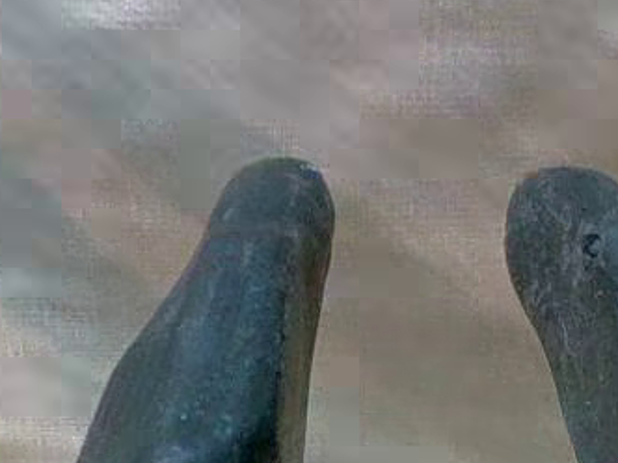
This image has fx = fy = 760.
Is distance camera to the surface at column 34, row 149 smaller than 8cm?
Nope
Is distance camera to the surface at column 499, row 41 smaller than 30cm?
Yep
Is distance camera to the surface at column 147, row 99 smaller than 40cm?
Yep
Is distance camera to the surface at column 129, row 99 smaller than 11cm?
Nope
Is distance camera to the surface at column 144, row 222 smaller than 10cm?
Nope
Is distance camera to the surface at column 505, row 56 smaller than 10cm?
Nope
